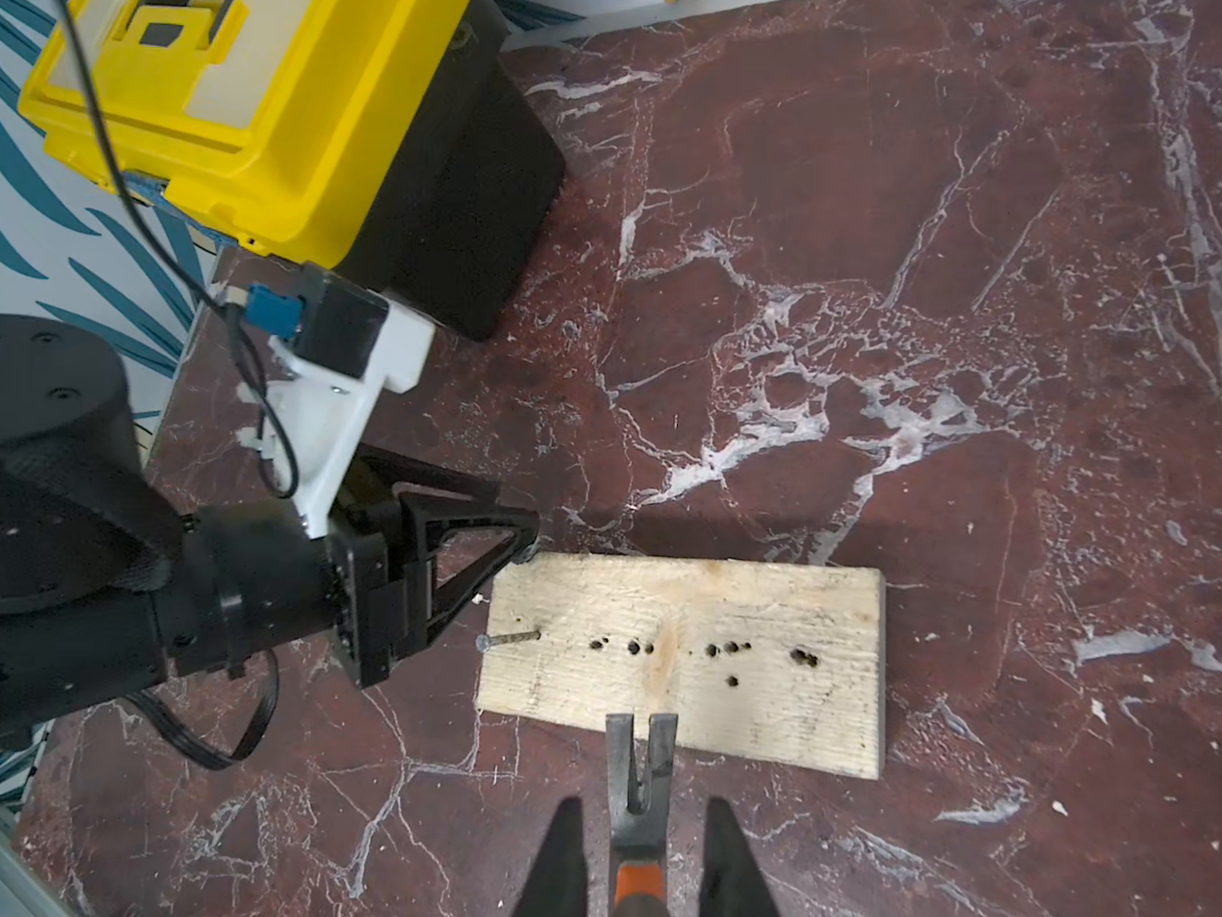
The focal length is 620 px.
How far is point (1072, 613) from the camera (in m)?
0.267
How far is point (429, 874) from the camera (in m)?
0.364
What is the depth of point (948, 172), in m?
0.334
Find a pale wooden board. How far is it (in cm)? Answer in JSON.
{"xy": [799, 715], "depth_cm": 26.5}
